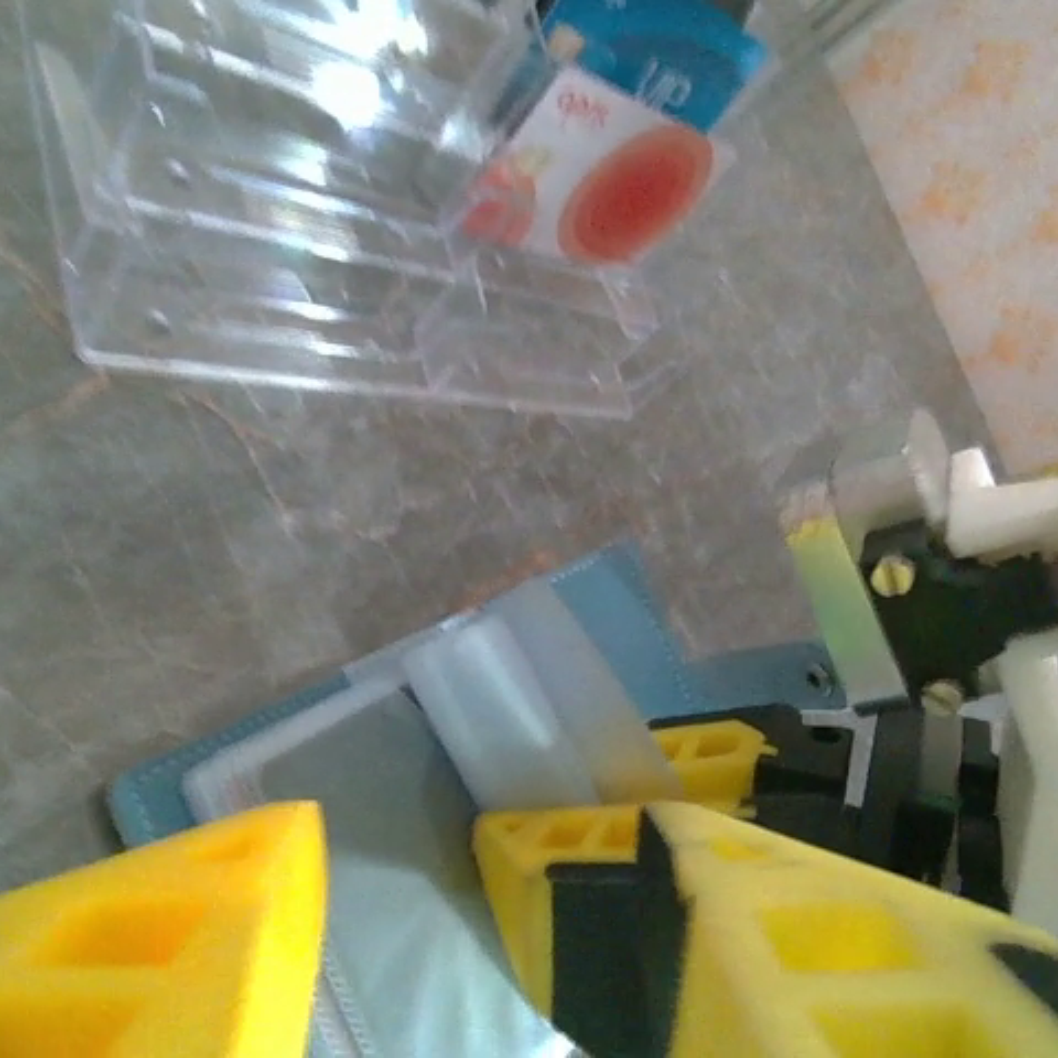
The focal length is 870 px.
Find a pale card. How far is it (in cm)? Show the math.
Position in the image: (600, 186)
Opposite edges: (560, 256), (640, 101)
Apparent size = sqrt((640 - 560)**2 + (256 - 101)**2) = 174 px
Physical size ~ 5.3 cm
Distance from the camera = focal length * physical size / apparent size = 870 * 5.3 / 174 = 26.5 cm
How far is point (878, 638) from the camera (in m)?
0.125
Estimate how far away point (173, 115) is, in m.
0.192
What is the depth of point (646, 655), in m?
0.277
